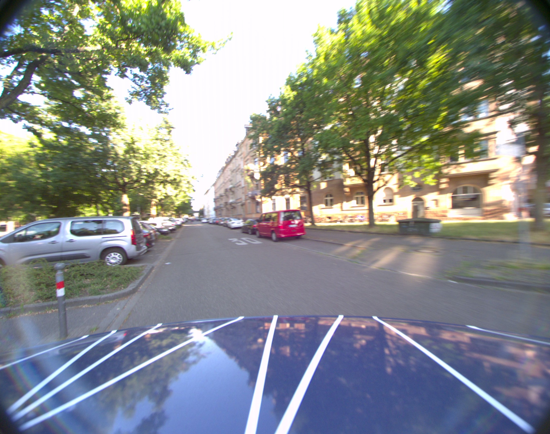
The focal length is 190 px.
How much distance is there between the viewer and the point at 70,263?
6010 millimetres

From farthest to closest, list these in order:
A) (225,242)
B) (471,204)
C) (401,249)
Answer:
(471,204) → (225,242) → (401,249)

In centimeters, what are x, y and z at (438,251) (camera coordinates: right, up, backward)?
(581, -117, -693)

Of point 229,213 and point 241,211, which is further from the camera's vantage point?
point 229,213

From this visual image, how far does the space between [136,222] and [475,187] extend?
27356mm

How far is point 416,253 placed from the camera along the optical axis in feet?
22.6

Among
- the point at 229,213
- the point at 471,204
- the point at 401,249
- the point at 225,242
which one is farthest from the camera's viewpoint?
the point at 229,213

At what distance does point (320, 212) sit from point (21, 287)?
83.1 ft

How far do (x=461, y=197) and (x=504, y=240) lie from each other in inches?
628

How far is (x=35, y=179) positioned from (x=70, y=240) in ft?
36.8

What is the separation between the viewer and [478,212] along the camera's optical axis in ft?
61.4

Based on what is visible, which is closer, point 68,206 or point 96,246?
point 96,246

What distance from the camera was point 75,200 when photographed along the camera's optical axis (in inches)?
716

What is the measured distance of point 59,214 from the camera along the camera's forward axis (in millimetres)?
20239

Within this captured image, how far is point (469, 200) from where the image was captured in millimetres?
22898

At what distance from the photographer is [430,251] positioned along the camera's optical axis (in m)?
7.09

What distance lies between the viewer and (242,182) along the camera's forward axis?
4062 centimetres

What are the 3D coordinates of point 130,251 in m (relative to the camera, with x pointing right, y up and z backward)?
(-5.08, -1.14, -6.73)

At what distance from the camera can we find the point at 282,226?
11.2 meters

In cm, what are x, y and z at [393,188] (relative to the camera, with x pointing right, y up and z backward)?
(1340, 350, -2208)

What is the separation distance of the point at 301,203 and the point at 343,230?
1497cm

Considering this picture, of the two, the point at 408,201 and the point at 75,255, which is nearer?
the point at 75,255

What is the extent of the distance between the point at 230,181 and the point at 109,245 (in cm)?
4913
